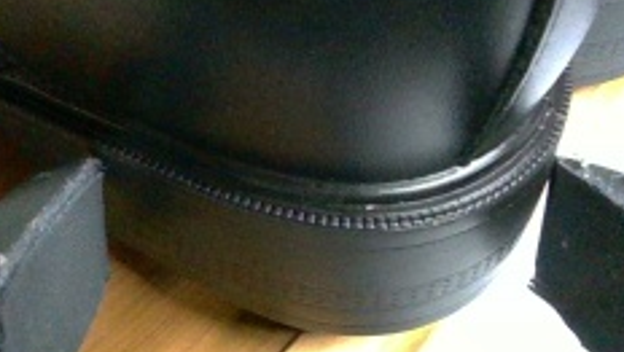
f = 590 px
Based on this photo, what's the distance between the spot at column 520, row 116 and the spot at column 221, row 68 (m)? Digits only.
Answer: 0.041
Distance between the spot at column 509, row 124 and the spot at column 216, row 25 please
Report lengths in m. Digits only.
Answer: 0.042
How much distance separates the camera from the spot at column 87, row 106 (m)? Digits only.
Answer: 0.089
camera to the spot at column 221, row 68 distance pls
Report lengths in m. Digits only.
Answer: 0.072
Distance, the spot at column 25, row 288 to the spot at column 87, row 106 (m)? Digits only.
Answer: 0.033
